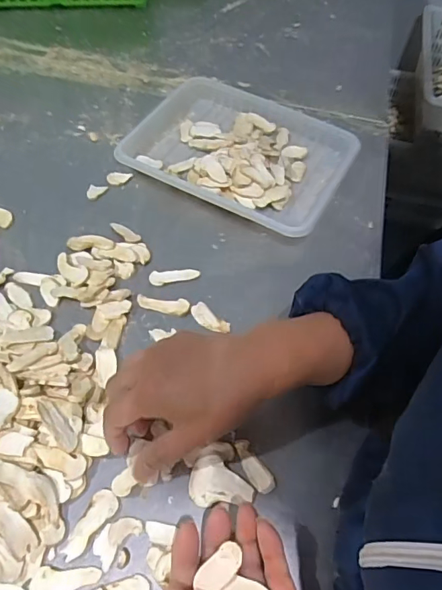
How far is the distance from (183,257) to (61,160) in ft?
0.752

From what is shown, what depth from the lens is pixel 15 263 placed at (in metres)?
0.510

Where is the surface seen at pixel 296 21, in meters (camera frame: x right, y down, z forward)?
(0.134, -0.485, 0.831)

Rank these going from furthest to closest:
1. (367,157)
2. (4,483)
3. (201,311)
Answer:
1. (367,157)
2. (201,311)
3. (4,483)

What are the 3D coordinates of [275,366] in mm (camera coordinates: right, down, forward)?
(40, 52, 340)

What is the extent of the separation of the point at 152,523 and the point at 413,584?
228mm

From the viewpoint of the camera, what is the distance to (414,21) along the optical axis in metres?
1.526

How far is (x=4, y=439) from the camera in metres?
0.379

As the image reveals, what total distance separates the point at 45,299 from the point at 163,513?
0.789 ft

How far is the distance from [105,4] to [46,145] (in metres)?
0.396

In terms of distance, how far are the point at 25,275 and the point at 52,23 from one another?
1.797 feet

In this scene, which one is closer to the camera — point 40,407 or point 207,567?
point 207,567

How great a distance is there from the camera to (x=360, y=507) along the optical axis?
13.23 inches

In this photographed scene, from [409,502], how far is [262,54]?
750 millimetres

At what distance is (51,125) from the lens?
64.6cm

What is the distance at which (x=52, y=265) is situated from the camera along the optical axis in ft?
1.671

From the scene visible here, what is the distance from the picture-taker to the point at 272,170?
1.873 ft

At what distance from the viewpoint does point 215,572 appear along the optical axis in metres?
0.323

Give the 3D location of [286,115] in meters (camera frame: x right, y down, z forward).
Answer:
(0.091, -0.250, 0.653)

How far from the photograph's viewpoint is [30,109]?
2.174 ft

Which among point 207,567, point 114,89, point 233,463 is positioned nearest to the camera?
point 207,567

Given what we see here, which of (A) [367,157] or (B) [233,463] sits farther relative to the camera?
(A) [367,157]

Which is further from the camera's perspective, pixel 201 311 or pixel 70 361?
pixel 201 311
